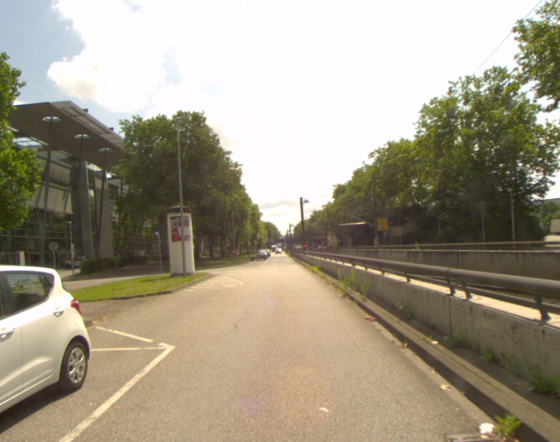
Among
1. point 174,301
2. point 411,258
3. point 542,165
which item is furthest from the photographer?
point 542,165

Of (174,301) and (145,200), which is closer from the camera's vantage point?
(174,301)

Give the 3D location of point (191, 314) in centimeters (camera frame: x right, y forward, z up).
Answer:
(-232, 1166, -247)

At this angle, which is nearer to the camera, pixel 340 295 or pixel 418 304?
pixel 418 304

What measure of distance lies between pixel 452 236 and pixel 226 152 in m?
30.3

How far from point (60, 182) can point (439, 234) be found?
55.0m

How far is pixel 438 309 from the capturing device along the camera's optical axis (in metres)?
6.48

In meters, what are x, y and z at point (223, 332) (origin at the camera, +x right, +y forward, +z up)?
(-1.14, 8.95, -2.26)

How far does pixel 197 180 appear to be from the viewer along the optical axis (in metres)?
51.9

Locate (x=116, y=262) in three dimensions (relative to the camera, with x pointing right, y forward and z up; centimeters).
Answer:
(-1959, 5376, -509)

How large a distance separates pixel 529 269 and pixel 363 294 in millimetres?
11206

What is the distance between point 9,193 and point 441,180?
50092 mm

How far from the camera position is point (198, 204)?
4993 cm

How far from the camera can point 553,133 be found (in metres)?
41.3

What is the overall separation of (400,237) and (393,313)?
234ft

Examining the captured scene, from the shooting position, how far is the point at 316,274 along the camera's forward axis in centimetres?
2471

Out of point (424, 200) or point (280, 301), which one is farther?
point (424, 200)

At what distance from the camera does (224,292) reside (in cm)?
1718

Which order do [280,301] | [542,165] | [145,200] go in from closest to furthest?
[280,301]
[542,165]
[145,200]

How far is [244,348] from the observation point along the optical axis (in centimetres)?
747

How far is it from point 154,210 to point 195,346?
42.4 m

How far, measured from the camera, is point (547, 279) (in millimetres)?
17372

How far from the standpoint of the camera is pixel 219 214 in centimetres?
5283
